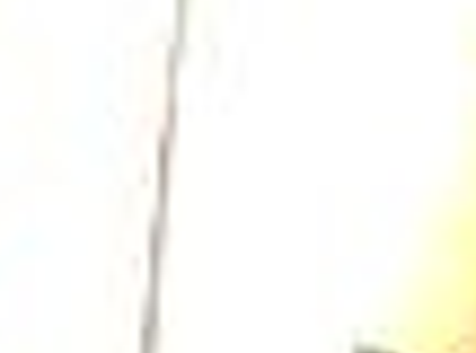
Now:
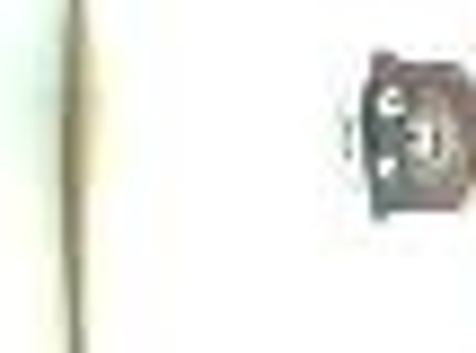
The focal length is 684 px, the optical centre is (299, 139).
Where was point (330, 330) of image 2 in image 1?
out of view
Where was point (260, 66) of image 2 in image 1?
out of view
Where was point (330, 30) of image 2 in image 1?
out of view
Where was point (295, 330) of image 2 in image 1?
out of view
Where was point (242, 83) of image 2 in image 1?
out of view
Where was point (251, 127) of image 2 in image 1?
out of view
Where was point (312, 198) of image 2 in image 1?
out of view
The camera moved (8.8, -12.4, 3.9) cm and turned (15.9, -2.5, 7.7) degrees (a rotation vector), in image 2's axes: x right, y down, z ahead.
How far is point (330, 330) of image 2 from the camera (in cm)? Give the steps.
Same point in image 1: out of view, so can't triangulate
Estimated depth ~ 39.3 cm
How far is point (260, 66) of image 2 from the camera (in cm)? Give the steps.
Same point in image 1: out of view, so can't triangulate
Estimated depth ~ 40.8 cm
